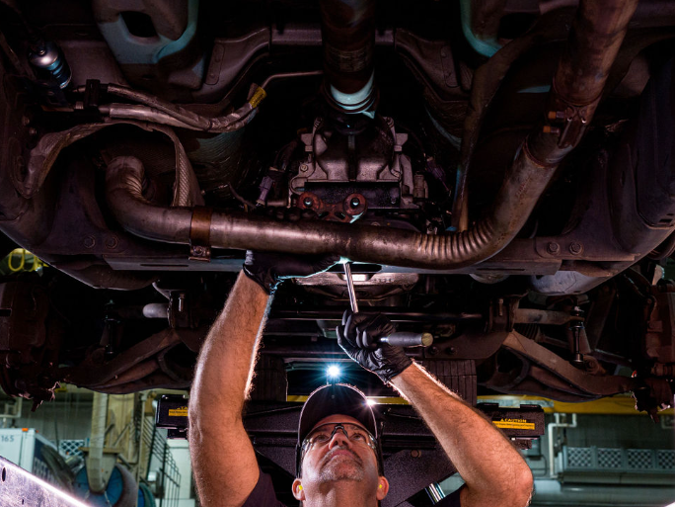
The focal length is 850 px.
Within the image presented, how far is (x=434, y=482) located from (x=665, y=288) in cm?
144

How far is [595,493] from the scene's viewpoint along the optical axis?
16.5 meters

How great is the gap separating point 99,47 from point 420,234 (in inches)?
48.3

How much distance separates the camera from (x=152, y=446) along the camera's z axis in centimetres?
1488

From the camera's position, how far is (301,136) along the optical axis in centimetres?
321

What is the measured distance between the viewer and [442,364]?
4050 millimetres

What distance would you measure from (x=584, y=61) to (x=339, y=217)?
1187mm

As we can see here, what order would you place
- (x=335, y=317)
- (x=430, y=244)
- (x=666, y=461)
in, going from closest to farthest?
1. (x=430, y=244)
2. (x=335, y=317)
3. (x=666, y=461)

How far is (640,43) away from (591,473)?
1523 cm

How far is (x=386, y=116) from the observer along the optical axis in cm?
325

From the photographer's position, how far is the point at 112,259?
10.4 feet

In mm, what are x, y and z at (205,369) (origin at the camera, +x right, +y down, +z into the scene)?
(-350, 307, 2249)

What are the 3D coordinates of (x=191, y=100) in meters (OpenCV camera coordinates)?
(-0.49, -0.52, 2.89)

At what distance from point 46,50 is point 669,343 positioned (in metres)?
2.95

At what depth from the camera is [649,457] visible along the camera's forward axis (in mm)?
16209

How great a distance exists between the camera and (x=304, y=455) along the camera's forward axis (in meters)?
2.52

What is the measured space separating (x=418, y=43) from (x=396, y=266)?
0.75 meters

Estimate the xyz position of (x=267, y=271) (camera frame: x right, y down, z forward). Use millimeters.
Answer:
(-203, 52, 2479)

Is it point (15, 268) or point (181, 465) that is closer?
point (15, 268)

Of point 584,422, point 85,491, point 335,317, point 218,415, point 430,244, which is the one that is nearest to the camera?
point 218,415

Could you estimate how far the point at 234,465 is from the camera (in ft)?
7.23

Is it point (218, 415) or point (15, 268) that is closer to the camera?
point (218, 415)

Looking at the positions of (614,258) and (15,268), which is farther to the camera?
(15,268)
